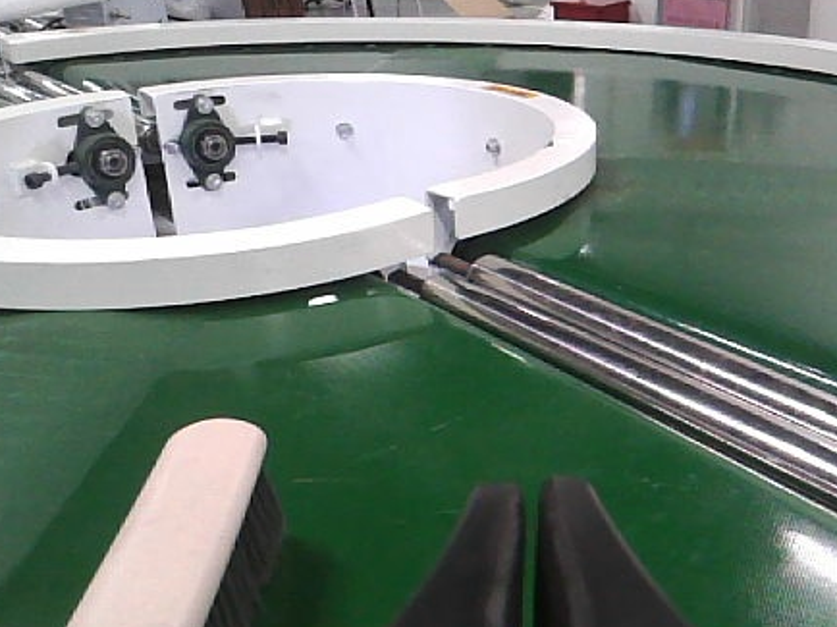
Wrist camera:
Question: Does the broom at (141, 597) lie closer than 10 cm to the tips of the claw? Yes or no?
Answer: no

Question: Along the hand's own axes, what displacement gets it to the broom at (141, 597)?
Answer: left by 10.9 cm, then down by 10.3 cm, then forward by 12.6 cm

